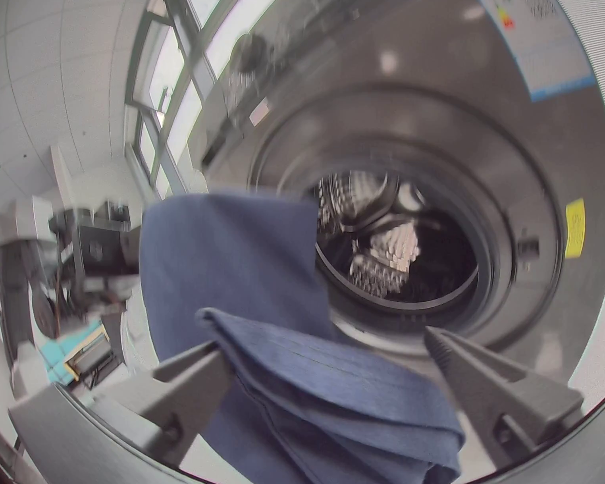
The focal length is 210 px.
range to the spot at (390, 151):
172 mm.
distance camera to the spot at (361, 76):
144 mm.
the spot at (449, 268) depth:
344 mm.
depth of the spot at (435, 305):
310 mm.
